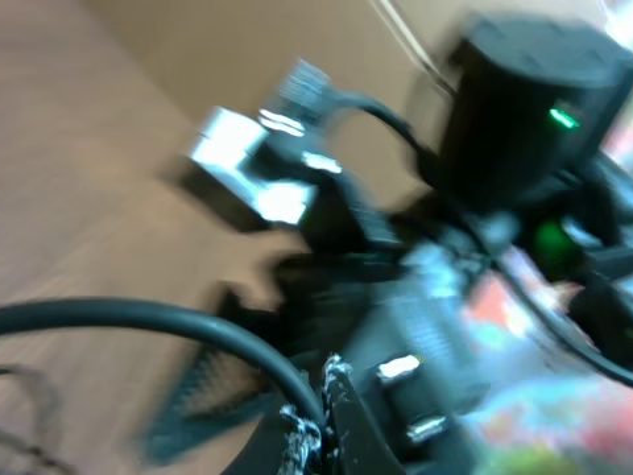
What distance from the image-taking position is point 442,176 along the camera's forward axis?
0.195 m

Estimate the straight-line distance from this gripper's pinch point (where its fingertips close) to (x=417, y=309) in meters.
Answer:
0.043

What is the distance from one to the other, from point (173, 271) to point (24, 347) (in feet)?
0.723

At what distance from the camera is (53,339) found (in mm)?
384

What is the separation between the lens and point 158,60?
0.860 m

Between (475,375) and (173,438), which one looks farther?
(173,438)

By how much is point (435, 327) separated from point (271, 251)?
0.707m

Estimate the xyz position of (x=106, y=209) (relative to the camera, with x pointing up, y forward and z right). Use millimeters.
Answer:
(35, 536, -262)

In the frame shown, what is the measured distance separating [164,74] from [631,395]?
4.874ft

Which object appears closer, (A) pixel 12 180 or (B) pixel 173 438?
(B) pixel 173 438

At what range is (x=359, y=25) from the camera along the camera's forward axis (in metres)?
0.810

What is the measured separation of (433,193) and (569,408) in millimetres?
1358

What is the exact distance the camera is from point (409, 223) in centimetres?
19.2

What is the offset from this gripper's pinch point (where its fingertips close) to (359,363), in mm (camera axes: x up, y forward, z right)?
(0, 21, 11)

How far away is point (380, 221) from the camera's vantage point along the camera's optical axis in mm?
164

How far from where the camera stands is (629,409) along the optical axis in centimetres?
123.1

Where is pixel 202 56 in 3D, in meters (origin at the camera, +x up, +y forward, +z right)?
(0.360, 0.852, -0.226)

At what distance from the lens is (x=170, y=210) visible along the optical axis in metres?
0.643

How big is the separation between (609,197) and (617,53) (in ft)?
0.238

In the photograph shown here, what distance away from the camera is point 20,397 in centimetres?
33.5

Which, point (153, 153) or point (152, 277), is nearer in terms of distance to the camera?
point (152, 277)

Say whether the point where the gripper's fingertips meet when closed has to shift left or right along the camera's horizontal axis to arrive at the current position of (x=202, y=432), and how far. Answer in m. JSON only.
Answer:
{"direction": "left", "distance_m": 0.046}

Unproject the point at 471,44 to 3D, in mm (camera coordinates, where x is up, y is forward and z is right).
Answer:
(74, 162, 59)

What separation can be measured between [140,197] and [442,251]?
0.521 m

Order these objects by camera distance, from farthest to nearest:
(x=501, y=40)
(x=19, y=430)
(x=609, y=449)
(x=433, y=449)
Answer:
(x=609, y=449) > (x=19, y=430) > (x=501, y=40) > (x=433, y=449)

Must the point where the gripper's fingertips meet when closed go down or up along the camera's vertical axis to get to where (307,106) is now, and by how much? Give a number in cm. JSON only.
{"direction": "up", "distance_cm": 8.1}

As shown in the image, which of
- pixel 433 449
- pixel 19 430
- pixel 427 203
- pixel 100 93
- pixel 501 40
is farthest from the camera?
pixel 100 93
